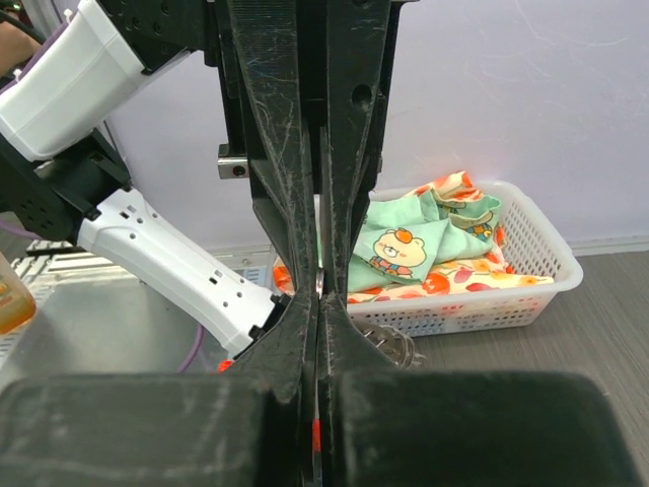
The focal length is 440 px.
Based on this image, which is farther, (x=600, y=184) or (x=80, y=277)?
(x=80, y=277)

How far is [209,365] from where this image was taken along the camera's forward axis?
59.2cm

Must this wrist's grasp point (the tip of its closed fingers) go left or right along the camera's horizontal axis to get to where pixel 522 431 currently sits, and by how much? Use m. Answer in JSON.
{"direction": "right", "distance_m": 0.017}

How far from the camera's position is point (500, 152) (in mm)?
675

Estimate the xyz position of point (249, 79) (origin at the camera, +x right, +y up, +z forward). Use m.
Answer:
(-0.025, 0.056, 0.149)

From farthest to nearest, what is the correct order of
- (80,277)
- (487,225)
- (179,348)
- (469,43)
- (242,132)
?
(80,277), (487,225), (179,348), (469,43), (242,132)

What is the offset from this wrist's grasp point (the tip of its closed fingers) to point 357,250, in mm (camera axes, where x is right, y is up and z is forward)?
(47, 11, 446)

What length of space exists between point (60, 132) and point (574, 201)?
0.73 metres

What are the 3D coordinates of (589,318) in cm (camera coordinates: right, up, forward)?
(36.1, -10.1, 58.9)

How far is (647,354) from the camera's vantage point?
1.757 ft

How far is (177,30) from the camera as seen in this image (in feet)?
0.78

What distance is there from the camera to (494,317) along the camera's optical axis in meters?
0.56

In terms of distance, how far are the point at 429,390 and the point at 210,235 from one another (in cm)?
76.7

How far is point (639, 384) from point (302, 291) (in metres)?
0.55

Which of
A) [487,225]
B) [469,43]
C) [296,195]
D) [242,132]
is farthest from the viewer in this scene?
[487,225]

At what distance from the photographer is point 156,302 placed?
27.56 inches

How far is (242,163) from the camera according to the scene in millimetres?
196

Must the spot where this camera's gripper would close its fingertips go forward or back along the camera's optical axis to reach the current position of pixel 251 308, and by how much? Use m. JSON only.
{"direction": "forward", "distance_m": 0.292}

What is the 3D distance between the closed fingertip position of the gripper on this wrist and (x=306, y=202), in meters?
0.03

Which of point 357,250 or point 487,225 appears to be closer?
point 357,250

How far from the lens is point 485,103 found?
63.0 cm

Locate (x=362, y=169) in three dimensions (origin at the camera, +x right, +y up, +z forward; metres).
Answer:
(0.015, 0.029, 0.171)

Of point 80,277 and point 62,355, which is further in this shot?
point 80,277

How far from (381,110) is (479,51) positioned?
493 millimetres

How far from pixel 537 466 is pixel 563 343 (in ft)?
2.03

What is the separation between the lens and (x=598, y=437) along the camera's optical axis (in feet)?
0.10

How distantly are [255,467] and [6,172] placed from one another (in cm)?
43.0
